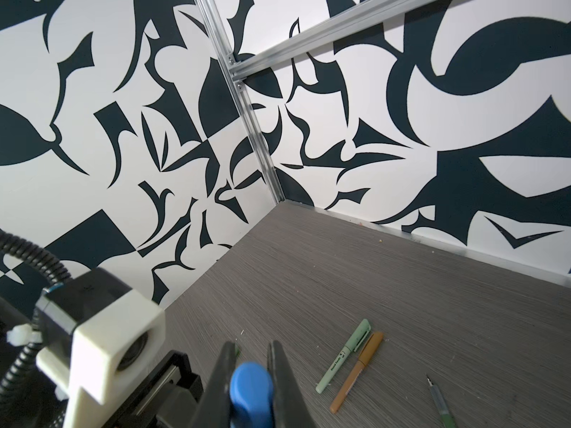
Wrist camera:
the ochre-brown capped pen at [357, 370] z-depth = 15.2 in
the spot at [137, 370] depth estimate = 4.0 in
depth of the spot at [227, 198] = 30.0 in
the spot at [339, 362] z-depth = 15.8 in
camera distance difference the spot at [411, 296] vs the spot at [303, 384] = 2.6 in
